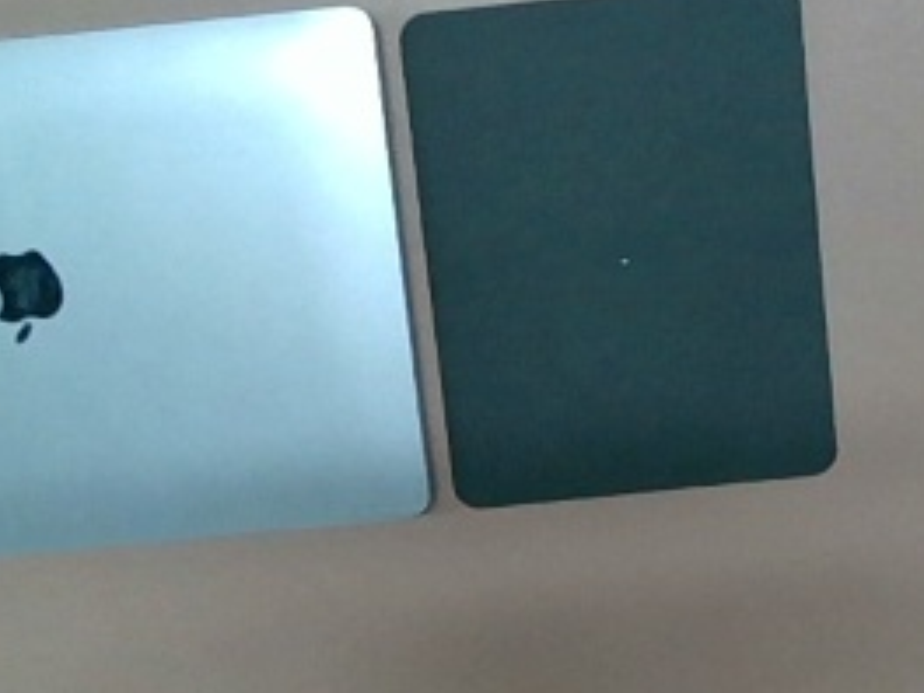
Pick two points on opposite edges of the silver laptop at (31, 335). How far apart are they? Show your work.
Actual span ~ 21.1 cm
Edges: (3, 43), (52, 548)
Span in the image = sqrt((52 - 3)**2 + (548 - 43)**2) = 507 px
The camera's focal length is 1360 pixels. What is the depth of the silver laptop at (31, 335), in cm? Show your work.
Depth = focal length * actual span / span in the image = 1360 * 21.1 / 507 = 56.6 cm
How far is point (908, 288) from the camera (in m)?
0.57
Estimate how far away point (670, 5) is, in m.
0.55
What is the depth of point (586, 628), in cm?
58.8
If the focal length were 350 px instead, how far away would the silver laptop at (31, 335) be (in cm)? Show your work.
Depth = focal length * actual span / span in the image = 350 * 21.1 / 507 = 14.6 cm
